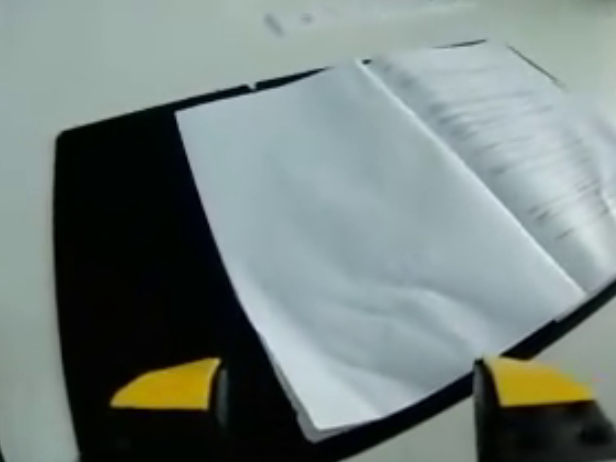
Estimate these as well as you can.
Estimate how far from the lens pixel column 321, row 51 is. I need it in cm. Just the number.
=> 46.0
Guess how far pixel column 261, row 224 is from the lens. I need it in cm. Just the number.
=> 30.4
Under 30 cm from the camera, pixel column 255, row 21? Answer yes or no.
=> No
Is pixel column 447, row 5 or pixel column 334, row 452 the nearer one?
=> pixel column 334, row 452
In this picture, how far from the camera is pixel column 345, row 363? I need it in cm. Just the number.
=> 23.9
